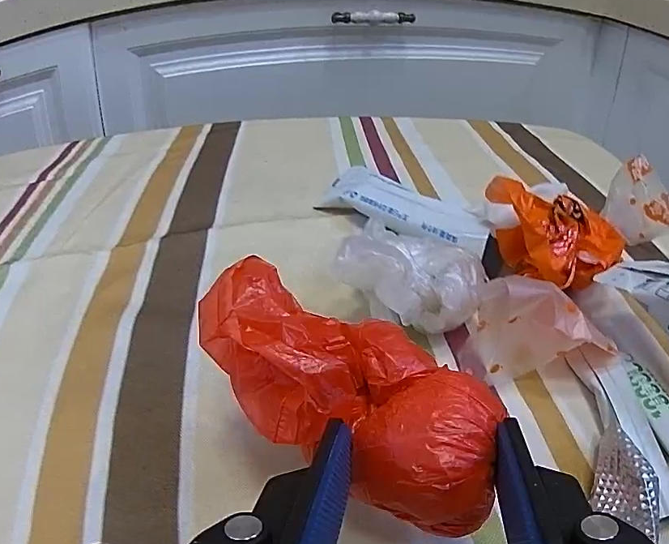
The distance from the camera to the surface at (333,31) is 64.2 cm.
Looking at the surface at (503,204) and the surface at (502,350), what sits nearer the lens is the surface at (502,350).
The depth at the surface at (478,80) is 72.6 cm.
Taking depth into account, the surface at (502,350) and the surface at (333,31) are 59.6 cm apart.
The real-world distance between the surface at (503,204) and the surface at (330,38) is approximately 53.1 cm.
